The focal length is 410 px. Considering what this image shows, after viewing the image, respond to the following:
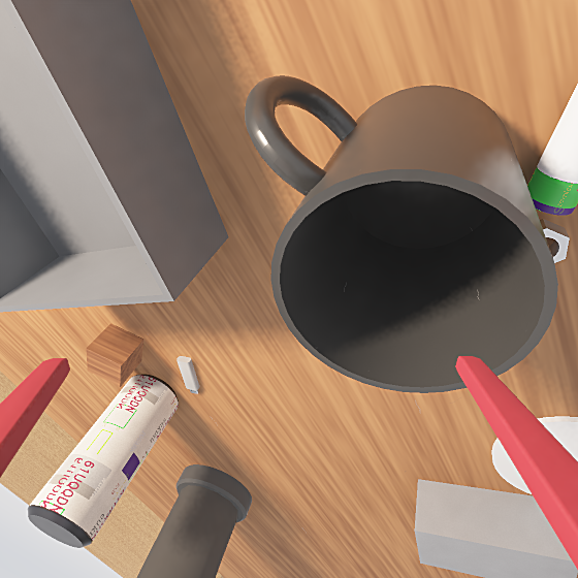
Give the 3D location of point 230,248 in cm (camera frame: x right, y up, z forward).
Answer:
(-3.8, 2.6, 26.4)

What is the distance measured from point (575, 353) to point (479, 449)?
11.3 centimetres

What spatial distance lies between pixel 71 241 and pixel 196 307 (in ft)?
0.342

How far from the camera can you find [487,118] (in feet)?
0.505

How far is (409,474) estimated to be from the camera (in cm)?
35.1

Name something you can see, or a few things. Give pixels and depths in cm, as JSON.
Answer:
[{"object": "cube", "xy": [115, 354], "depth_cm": 33.4}, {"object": "block", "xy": [487, 534], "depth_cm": 30.4}, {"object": "mug", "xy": [407, 243], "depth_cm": 21.9}, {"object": "plug", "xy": [188, 374], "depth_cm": 35.3}, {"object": "can", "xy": [103, 462], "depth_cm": 31.5}]

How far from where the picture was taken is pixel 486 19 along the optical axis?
0.158 m

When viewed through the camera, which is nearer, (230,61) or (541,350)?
(230,61)

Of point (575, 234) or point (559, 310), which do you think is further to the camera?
point (559, 310)

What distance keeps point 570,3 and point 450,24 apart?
1.60 inches

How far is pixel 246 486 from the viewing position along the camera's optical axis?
1.516 feet

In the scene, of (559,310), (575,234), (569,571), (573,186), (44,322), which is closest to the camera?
(573,186)

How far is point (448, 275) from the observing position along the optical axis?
0.622 ft

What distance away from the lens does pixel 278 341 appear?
0.302 meters

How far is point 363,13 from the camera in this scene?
16.9 centimetres

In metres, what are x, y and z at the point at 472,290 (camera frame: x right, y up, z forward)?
(0.076, -0.001, 0.169)

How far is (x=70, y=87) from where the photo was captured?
161mm

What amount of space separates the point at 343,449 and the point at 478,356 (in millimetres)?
251
